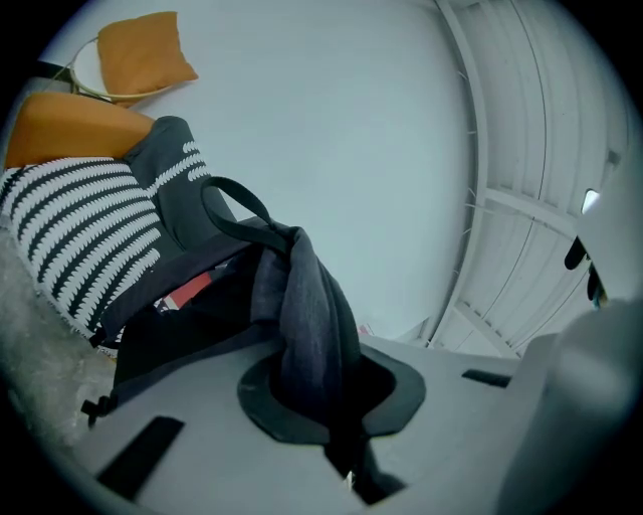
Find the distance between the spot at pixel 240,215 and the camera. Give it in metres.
0.748
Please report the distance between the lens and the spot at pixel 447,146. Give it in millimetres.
923
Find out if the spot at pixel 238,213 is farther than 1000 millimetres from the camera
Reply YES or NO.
NO
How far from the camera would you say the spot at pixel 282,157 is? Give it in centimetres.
68.3
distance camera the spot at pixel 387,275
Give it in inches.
54.6
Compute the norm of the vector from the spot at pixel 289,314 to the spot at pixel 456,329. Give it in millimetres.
3829
